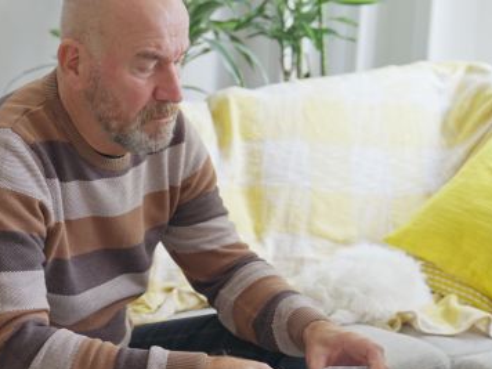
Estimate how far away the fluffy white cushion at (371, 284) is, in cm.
234.0
